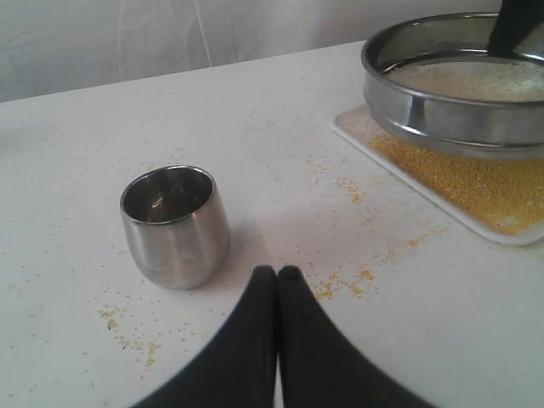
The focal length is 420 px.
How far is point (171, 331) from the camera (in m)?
0.285
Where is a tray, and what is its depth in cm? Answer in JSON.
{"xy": [416, 174], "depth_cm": 41.2}
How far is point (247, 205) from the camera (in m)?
0.388
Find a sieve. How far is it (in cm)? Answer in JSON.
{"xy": [459, 115], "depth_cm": 31.6}
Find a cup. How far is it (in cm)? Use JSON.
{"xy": [174, 223], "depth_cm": 26.3}
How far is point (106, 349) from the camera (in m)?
0.278
